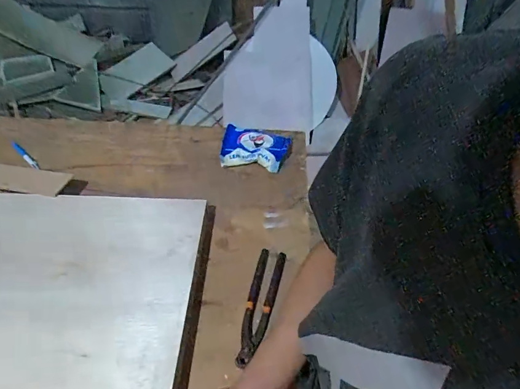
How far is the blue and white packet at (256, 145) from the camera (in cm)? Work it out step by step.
Endpoints: (221, 142), (288, 156)
Actual size ≈ 17.0 cm
Size in pixels = √((288 - 221)² + (156 - 142)²) = 68 px
Focal length ≈ 360 px
Depth = focal length · actual size / size in pixels = 360 · 17.0 / 68 = 90.0 cm
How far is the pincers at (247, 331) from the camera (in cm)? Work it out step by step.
Endpoints: (269, 252), (238, 367)
Actual size ≈ 21.0 cm
Size in pixels = √((269 - 238)² + (367 - 252)²) = 119 px
Depth = focal length · actual size / size in pixels = 360 · 21.0 / 119 = 63.5 cm
